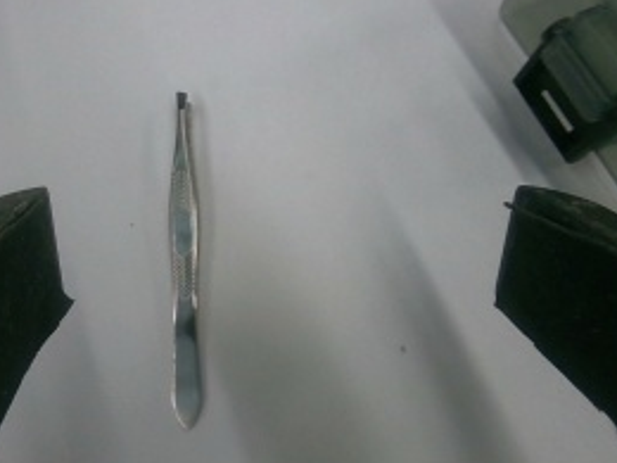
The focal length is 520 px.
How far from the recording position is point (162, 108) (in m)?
0.147

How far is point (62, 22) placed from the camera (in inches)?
6.13

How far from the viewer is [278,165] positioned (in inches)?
5.59

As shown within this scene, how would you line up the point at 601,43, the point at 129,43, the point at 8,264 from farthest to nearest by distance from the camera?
the point at 129,43 → the point at 601,43 → the point at 8,264

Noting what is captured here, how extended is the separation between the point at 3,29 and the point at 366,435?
0.532ft

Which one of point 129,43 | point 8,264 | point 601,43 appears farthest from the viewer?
point 129,43

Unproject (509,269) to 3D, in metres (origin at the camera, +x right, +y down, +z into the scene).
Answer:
(0.034, 0.007, 0.095)

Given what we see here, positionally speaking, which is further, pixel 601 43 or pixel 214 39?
pixel 214 39

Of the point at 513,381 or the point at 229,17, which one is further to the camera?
the point at 229,17

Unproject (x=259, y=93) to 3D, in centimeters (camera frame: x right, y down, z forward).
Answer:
(-1.5, -4.0, 14.9)

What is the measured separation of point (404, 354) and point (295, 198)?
4.8cm

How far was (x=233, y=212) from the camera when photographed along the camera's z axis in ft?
0.452

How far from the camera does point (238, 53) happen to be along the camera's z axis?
0.501 feet

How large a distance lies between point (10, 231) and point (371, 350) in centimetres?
8.6

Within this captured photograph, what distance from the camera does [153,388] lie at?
124 mm

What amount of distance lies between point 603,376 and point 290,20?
12.4 centimetres

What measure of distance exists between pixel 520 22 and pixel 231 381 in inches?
4.81

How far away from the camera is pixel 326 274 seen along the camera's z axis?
0.133 m

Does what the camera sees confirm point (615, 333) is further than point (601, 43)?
No

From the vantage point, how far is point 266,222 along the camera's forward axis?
0.137 metres

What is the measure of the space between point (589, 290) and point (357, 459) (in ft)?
0.217

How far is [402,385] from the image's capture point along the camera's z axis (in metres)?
0.125

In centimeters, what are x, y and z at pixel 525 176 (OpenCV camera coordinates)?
(5.5, -1.4, 14.2)
